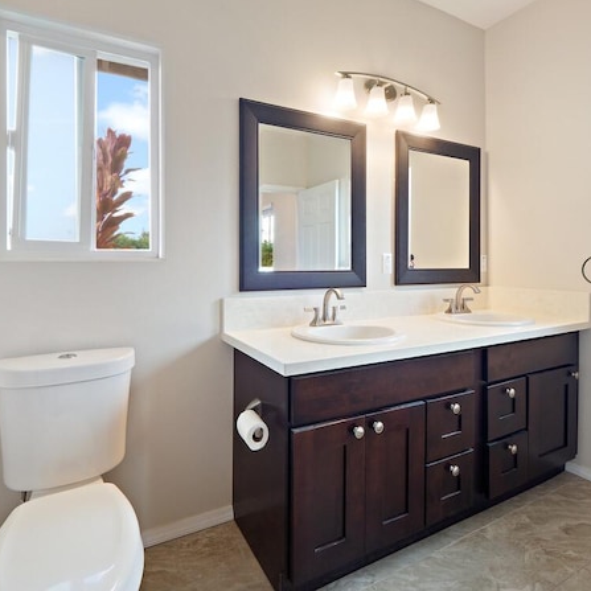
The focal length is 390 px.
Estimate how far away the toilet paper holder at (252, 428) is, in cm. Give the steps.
Edges: (248, 404), (260, 450)
Real size ≈ 15.3 cm
Size in the image = √((260 − 248)² + (450 − 404)²) = 48 px
Distance from the camera = focal length × real size ÷ size in the image = 390 × 15.3 ÷ 48 = 124.3 cm
